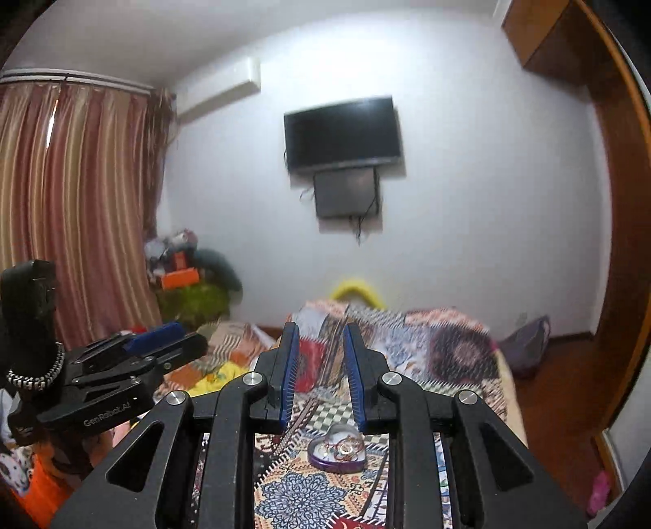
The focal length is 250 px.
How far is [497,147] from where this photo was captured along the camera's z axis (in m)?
1.128

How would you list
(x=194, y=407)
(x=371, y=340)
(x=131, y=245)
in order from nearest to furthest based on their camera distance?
1. (x=194, y=407)
2. (x=371, y=340)
3. (x=131, y=245)

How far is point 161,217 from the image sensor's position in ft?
6.606

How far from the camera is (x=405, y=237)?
1.472 meters

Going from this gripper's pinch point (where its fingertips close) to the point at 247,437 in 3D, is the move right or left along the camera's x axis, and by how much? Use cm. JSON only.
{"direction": "left", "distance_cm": 2.0}

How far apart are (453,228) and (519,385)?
3.503 ft

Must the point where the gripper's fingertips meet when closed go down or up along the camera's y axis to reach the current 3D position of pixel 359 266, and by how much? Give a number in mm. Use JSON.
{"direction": "up", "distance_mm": 54}

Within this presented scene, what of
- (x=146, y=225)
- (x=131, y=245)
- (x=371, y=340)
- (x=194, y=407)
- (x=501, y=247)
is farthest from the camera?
(x=146, y=225)

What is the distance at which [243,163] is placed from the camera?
1713 mm

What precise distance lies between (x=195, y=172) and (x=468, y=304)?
92.62 inches

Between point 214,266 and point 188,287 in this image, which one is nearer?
point 188,287

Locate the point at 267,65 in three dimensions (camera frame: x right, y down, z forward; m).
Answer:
(-0.394, -1.594, 1.466)

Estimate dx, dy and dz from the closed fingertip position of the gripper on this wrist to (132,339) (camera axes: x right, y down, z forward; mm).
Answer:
(-154, 22, 33)

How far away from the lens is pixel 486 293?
4.479ft

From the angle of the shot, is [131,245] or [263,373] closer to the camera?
[263,373]

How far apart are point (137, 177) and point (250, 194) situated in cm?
107.5

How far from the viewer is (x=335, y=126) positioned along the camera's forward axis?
1381 mm

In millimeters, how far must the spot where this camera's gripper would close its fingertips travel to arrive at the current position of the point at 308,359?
706

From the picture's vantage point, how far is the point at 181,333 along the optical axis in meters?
0.183

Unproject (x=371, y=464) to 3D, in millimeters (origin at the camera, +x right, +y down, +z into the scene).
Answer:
(92, 332, 325)

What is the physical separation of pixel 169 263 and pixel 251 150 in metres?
1.019

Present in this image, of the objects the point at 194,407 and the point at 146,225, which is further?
the point at 146,225

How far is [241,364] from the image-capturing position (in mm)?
1035

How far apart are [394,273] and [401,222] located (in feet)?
1.070

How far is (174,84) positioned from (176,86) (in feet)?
0.143

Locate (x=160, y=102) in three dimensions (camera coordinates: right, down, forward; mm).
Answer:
(-1458, -1547, 1603)

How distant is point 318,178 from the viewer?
1.492 metres
